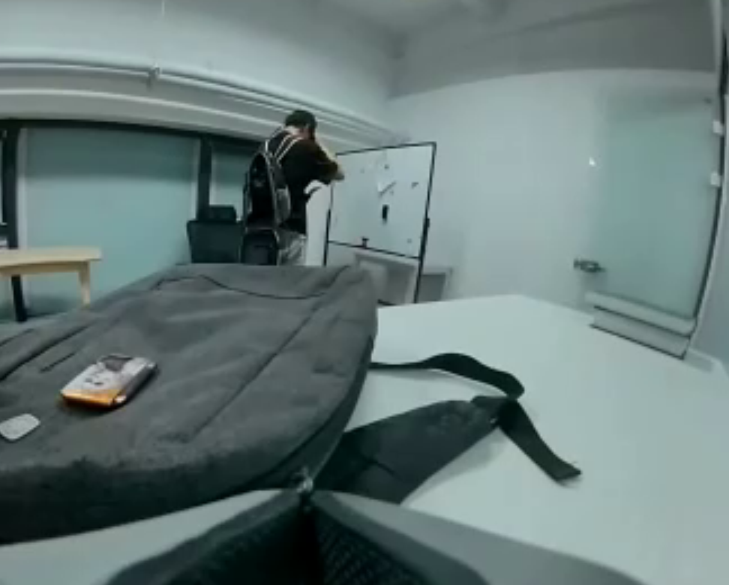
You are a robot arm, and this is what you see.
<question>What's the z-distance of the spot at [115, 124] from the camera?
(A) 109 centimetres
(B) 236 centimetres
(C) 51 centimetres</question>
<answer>B</answer>
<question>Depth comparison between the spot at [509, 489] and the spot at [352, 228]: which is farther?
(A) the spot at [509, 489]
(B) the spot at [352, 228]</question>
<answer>B</answer>
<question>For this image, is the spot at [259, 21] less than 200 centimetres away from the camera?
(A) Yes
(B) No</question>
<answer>B</answer>
